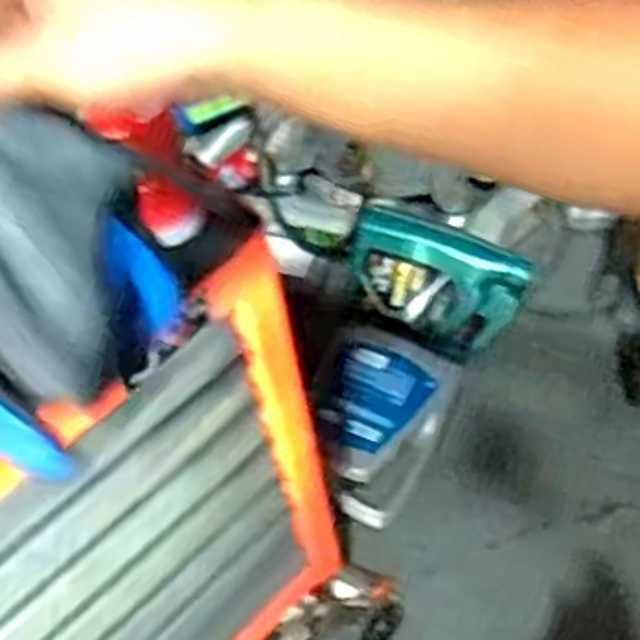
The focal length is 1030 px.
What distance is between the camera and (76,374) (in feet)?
1.595

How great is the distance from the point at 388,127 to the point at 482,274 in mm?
1229

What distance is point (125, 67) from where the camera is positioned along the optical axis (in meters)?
0.413

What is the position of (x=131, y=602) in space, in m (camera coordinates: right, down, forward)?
(-0.194, 0.292, 1.081)

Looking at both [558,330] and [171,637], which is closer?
[171,637]

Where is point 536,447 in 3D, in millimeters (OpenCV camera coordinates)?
(352, 208, 1660)

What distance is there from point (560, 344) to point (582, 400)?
0.326 ft

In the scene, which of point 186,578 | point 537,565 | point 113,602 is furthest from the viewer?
point 537,565

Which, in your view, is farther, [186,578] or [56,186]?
[186,578]

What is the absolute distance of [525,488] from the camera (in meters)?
1.636

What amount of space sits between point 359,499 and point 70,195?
119.0 centimetres

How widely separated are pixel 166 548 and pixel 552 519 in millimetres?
759

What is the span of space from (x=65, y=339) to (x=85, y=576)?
1.766 feet

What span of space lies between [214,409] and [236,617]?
0.471 m

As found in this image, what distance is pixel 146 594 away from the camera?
1095 millimetres

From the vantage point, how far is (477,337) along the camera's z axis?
67.73 inches

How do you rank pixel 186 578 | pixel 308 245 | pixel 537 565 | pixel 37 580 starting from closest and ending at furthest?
pixel 37 580 < pixel 186 578 < pixel 537 565 < pixel 308 245

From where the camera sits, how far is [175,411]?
0.906m

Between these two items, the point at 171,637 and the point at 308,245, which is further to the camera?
the point at 308,245

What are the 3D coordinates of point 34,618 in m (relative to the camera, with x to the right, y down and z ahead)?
(-0.252, 0.264, 0.930)

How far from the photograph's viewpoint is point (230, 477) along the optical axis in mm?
1085

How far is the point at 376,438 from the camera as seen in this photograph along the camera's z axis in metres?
1.640

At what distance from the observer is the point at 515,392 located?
1.695 m
